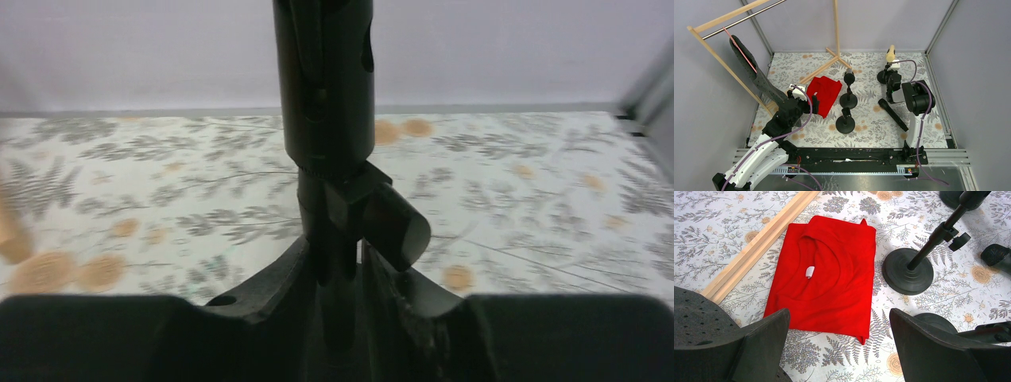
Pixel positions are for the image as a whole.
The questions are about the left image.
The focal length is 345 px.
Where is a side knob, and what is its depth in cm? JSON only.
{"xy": [397, 226], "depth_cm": 8.5}
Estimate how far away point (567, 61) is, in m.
0.36
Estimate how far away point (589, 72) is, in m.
0.37
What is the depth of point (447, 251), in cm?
25.1
